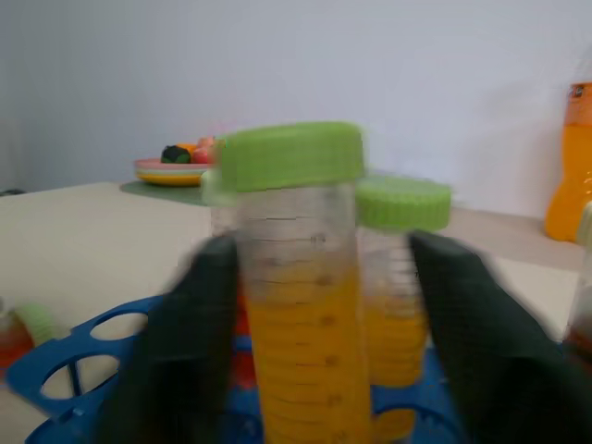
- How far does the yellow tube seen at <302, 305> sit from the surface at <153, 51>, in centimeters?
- About 92 cm, straight-line.
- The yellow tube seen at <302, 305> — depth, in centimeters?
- Somewhere near 9 cm.
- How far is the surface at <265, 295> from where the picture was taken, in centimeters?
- 9 cm, roughly.
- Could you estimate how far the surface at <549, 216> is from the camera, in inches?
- Maybe 17 in.
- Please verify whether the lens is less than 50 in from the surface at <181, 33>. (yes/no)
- yes
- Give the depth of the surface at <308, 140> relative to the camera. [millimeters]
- 81 mm or so.
